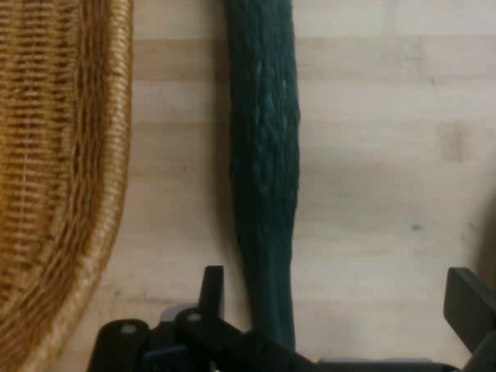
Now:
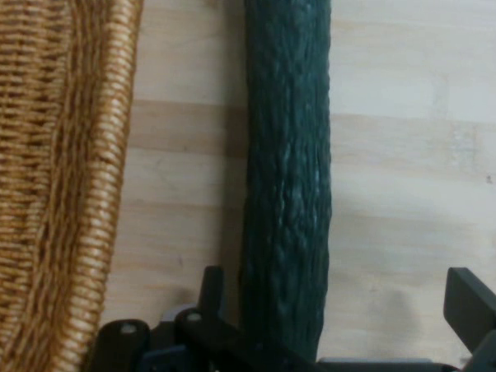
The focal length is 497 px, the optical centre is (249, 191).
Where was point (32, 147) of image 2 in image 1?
[59, 85]
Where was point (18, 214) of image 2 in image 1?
[54, 138]
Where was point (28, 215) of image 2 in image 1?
[62, 138]
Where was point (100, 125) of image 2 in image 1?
[111, 48]
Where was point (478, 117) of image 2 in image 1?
[422, 30]
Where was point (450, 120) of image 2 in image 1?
[399, 35]
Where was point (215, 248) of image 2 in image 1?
[211, 155]
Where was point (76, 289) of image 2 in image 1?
[105, 166]
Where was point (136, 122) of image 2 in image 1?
[139, 58]
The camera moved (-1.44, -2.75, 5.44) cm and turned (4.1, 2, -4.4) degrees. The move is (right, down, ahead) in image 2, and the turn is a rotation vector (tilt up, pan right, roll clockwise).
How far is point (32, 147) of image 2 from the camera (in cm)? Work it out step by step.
In image 1: (59, 85)
Lens distortion: small
Without the rotation = (59, 85) rotated by (-4.1, -2, 4.4) degrees = (49, 106)
Shift in y = 106 − 147 = -41 px
Pixels from centre = 106 − 191 = -85 px
Depth = (focal length × move down − pixels from centre × move ahead) / shift = (497 × (-2.75) − (-85) × 5.44) / (-41) = (-1366.75 − (-462.4)) / (-41) = -904.35 / (-41) = 22.1 cm
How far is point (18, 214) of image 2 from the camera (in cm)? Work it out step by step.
In image 1: (54, 138)
Lens distortion: small
Without the rotation = (54, 138) rotated by (-4.1, -2, 4.4) degrees = (38, 158)
Shift in y = 158 − 214 = -56 px
Pixels from centre = 158 − 191 = -33 px
Depth = (focal length × move down − pixels from centre × move ahead) / shift = (497 × (-2.75) − (-33) × 5.44) / (-56) = (-1366.75 − (-179.52)) / (-56) = -1187.23 / (-56) = 21.2 cm
